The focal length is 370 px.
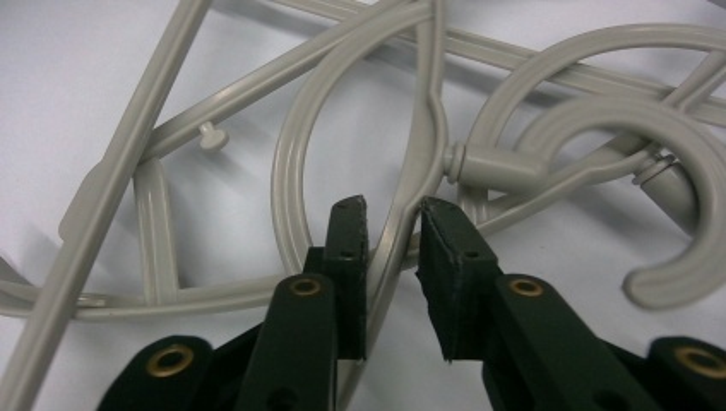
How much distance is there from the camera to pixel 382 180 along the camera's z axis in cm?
14.4

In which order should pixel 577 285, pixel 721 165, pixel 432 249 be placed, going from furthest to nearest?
1. pixel 577 285
2. pixel 721 165
3. pixel 432 249

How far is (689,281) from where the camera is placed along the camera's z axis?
96mm

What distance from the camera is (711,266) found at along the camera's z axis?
3.69 inches

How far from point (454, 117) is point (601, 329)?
9.3 centimetres

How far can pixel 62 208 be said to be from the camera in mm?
145

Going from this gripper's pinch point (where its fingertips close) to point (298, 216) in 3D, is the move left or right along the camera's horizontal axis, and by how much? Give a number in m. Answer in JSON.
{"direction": "left", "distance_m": 0.025}

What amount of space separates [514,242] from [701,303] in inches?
2.56

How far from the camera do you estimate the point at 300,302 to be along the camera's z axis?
2.51 inches

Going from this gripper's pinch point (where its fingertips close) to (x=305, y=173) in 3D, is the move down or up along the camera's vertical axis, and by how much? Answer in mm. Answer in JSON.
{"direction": "up", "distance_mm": 19}

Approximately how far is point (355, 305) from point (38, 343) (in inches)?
3.50

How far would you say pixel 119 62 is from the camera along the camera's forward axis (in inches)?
6.47

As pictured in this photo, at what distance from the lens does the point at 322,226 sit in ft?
0.455

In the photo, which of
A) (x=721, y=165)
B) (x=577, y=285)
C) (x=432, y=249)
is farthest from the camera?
(x=577, y=285)

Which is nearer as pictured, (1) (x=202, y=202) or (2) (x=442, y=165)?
(2) (x=442, y=165)

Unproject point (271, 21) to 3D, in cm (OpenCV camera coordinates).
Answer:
(-4.1, -8.3, 16.8)

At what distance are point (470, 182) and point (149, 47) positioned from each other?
0.513 feet

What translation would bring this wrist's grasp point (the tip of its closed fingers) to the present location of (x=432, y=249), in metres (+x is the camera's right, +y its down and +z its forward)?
(0.007, 0.003, -0.029)

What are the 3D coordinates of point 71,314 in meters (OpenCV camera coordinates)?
(-0.079, 0.030, 0.100)

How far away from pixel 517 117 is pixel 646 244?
6.6 cm

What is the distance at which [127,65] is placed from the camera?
6.44 inches

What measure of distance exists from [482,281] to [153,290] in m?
0.102

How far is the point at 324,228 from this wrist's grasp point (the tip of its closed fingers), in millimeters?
35

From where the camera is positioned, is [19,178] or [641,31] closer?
[641,31]

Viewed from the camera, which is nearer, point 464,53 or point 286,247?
point 286,247

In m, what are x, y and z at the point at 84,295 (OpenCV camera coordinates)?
(-0.080, 0.026, 0.106)

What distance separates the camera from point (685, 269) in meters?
0.096
